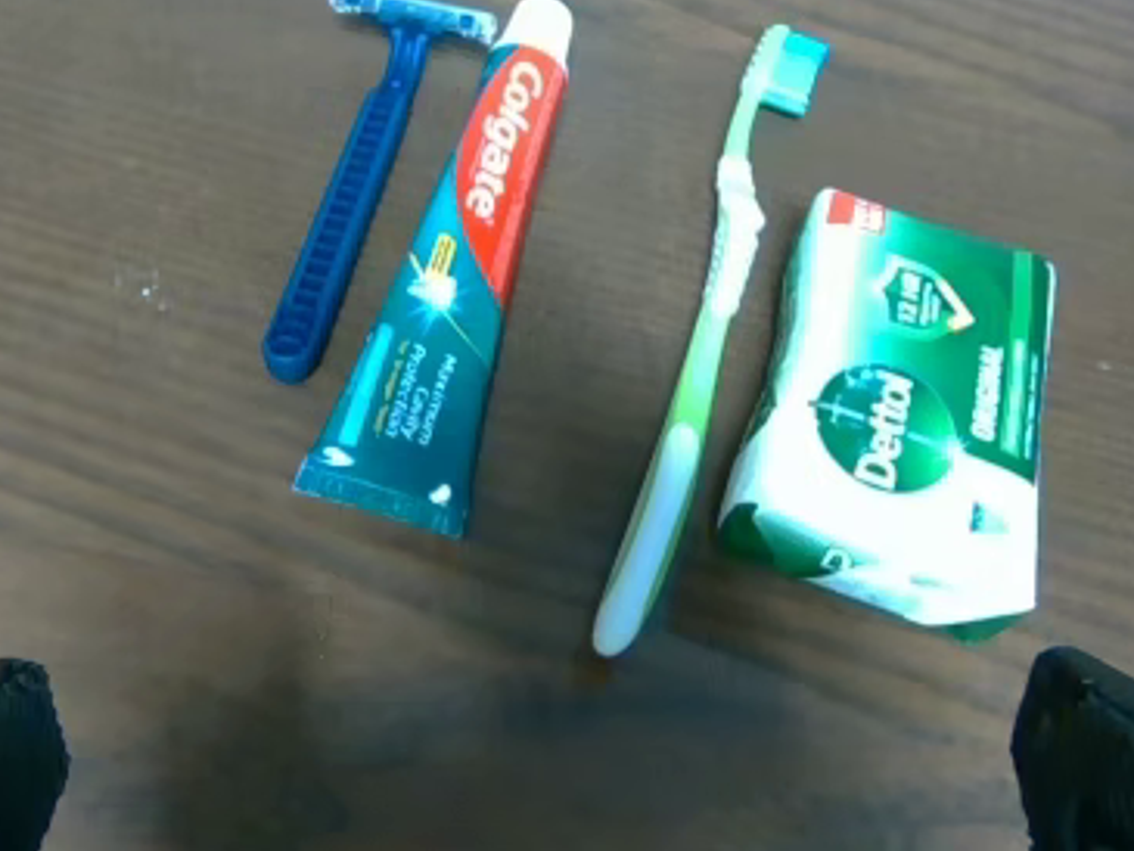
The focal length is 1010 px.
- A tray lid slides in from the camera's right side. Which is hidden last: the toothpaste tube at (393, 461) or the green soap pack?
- The toothpaste tube.
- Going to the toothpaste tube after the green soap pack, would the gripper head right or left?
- Left.
